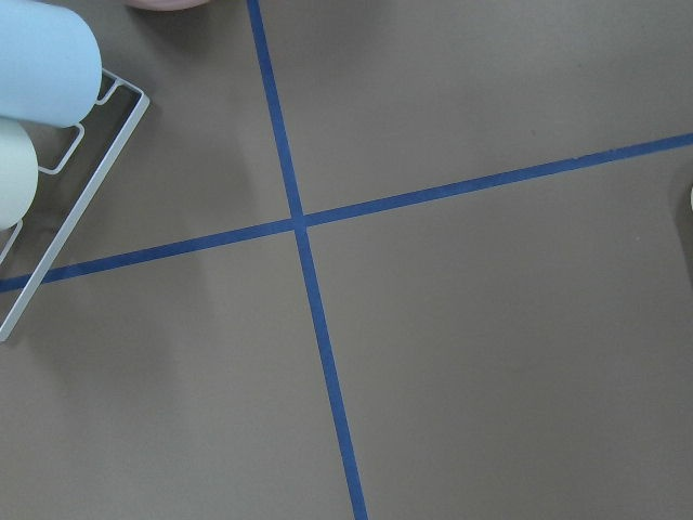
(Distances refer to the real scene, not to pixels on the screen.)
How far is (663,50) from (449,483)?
402mm

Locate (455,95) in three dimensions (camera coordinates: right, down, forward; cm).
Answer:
(9.0, -13.9, 42.0)

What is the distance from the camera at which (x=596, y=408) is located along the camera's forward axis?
0.400 m

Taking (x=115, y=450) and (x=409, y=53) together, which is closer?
(x=115, y=450)

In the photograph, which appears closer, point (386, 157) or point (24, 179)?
point (24, 179)

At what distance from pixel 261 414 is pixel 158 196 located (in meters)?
0.194

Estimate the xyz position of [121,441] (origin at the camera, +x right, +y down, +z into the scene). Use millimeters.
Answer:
(-177, 140, 394)

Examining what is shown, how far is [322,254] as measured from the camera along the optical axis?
0.408 m

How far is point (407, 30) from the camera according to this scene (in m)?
0.423

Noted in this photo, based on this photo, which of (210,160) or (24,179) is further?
(210,160)

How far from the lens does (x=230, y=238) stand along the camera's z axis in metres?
0.408

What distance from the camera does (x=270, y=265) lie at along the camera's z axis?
1.336 ft

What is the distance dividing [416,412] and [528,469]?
0.099m

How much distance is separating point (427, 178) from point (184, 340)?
0.236 metres

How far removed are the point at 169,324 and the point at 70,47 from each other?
0.206m

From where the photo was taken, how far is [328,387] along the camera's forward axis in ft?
1.310

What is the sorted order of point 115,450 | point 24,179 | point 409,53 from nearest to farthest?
point 24,179 < point 115,450 < point 409,53

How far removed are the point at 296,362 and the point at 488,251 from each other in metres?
0.179

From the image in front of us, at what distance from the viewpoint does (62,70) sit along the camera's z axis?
0.300m

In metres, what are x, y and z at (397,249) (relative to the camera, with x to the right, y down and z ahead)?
(0.041, -0.011, 0.409)

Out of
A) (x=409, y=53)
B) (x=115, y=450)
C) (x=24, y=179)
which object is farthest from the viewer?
(x=409, y=53)

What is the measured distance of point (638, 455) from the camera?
1.305ft

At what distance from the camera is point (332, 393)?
39.9cm
